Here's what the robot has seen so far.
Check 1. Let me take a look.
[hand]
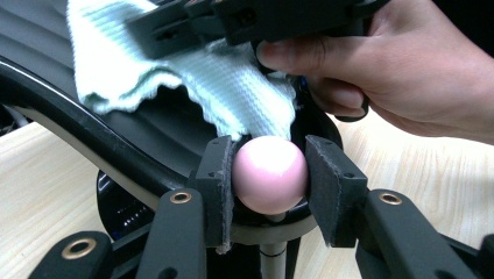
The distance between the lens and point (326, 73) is 12.7 cm.
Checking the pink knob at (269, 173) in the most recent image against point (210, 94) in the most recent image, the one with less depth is the pink knob at (269, 173) in the most recent image.
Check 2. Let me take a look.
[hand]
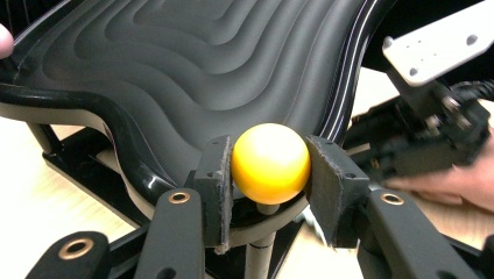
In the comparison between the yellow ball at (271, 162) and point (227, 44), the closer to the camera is the yellow ball at (271, 162).
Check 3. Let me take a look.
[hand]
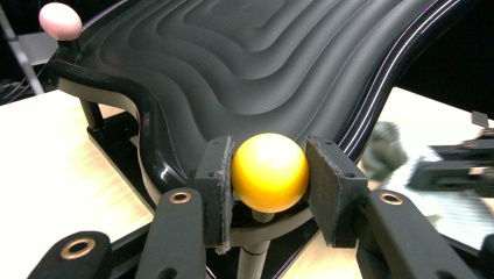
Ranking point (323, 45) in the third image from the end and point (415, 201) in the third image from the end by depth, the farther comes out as point (415, 201) in the third image from the end.
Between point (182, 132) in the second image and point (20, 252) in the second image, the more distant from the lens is point (20, 252) in the second image.
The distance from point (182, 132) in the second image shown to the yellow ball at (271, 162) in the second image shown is 7.8 cm.
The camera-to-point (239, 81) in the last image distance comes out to 17.1 cm.
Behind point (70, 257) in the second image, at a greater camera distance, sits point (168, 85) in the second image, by 11.8 cm.
